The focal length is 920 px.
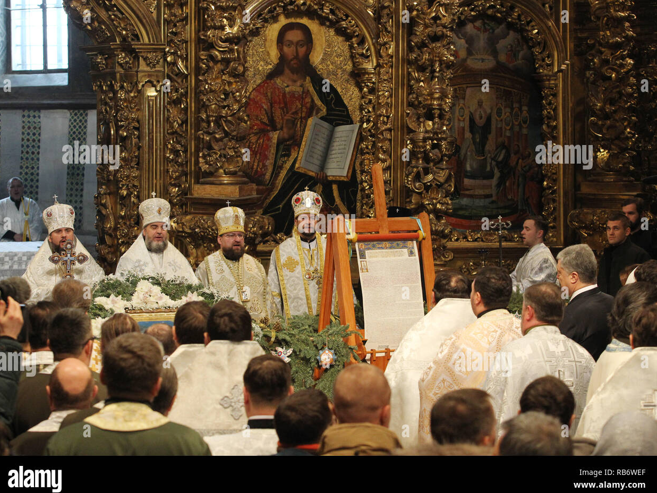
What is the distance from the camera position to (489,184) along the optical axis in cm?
1256

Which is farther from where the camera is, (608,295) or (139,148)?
(139,148)

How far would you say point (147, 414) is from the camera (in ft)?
12.2

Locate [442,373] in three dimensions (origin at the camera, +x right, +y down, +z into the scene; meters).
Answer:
(0.71, 0.79, 5.78)

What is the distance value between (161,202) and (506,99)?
5.41 m

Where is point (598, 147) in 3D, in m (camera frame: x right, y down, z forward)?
(3.58, -1.31, 12.25)

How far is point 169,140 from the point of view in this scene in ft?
36.2

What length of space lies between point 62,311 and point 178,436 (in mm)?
1340

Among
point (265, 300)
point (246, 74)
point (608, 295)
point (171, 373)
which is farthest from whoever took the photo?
point (246, 74)

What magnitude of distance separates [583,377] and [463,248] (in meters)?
6.92

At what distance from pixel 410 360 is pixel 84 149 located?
13456 millimetres

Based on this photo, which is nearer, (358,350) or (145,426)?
(145,426)

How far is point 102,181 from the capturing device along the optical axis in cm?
1101

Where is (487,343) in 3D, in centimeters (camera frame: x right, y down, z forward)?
(97, 59, 563)

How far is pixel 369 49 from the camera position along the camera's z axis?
11.8m

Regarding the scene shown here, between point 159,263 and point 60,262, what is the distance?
998 millimetres

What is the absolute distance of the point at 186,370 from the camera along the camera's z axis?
16.8ft

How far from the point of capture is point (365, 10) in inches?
463

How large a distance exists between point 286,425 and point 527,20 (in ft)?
32.2

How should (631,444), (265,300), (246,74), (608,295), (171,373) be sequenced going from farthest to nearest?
(246,74) > (265,300) > (608,295) > (171,373) > (631,444)

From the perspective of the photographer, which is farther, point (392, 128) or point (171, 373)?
point (392, 128)

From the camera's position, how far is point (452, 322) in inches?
247

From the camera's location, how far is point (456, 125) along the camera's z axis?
1245cm
